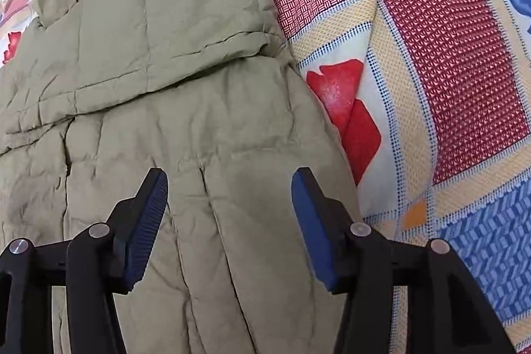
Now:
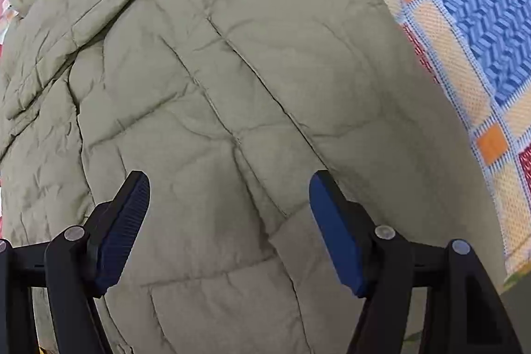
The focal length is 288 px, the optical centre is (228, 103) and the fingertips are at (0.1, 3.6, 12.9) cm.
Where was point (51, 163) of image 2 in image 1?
[37, 207]
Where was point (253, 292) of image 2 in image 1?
out of view
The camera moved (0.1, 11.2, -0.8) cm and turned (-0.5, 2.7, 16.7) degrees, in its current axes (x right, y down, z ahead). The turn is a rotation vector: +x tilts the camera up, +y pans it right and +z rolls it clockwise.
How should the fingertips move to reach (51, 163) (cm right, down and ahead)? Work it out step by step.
Same point in image 1: (37, 207)
Lens distortion: too large to triangulate
Estimated depth ≈ 26.6 cm
Right of the camera ≈ -19.3 cm
Down from the camera ≈ 6.5 cm
Offset = (right, down, depth) - fingertips = (-19.3, 6.5, 26.6) - (0.1, 3.6, 12.9) = (-19.4, 2.9, 13.7) cm
Between the fingers? no
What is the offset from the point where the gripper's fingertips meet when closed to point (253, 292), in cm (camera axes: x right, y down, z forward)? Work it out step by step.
Same point in image 1: out of view, so can't triangulate
Estimated depth ≈ 14.1 cm
Right of the camera ≈ 1.5 cm
Down from the camera ≈ 11.0 cm
Offset = (right, down, depth) - fingertips = (1.5, 11.0, 14.1) - (0.1, 3.6, 12.9) = (1.4, 7.4, 1.2) cm
Between the fingers? no
